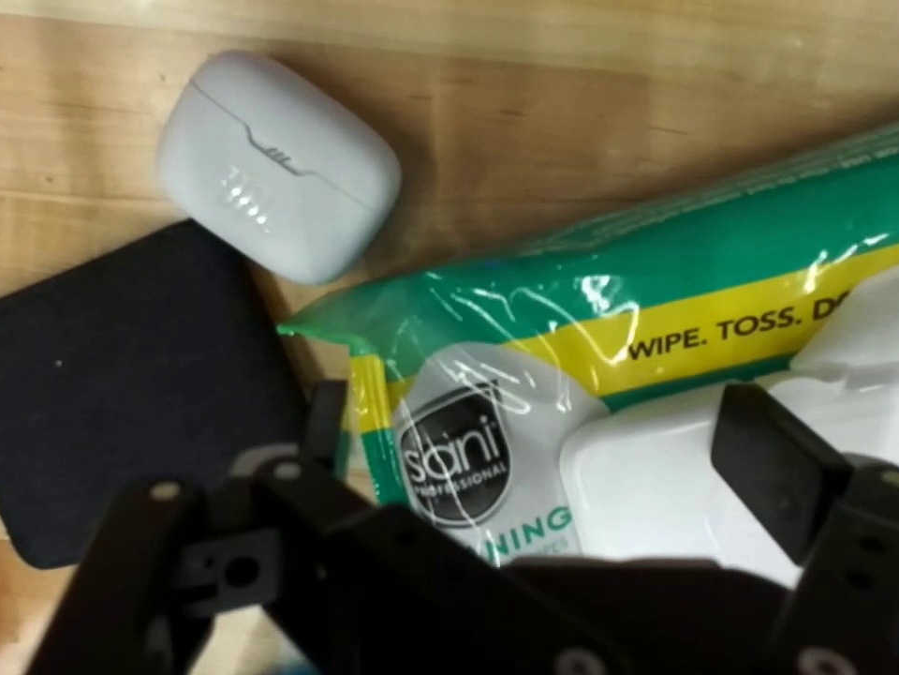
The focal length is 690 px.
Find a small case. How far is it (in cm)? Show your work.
Location: (278, 170)
Edges: (177, 100), (374, 236)
Size in the image = √((374 − 177)² + (236 − 100)²) = 239 px
True size ≈ 6.1 cm
Depth = focal length × true size ÷ size in the image = 690 × 6.1 ÷ 239 = 17.6 cm
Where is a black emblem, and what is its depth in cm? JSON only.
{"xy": [457, 456], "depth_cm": 16.1}
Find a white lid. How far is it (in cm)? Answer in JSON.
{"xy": [644, 469], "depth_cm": 15.6}
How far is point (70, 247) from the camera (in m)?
0.221
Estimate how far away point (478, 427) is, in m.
0.158
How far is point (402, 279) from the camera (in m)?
0.174
